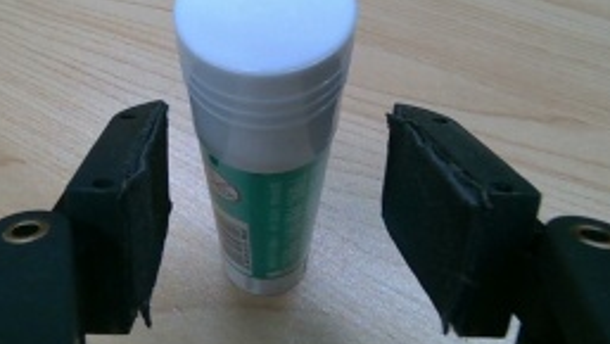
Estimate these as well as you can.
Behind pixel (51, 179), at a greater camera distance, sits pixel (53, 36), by 3.0 cm.
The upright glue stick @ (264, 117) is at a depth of 7.3 cm.
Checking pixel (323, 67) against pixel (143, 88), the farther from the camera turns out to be pixel (143, 88).
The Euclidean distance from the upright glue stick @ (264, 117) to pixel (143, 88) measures 12.1 cm.
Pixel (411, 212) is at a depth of 9.5 cm.
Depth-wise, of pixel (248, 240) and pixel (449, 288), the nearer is pixel (449, 288).
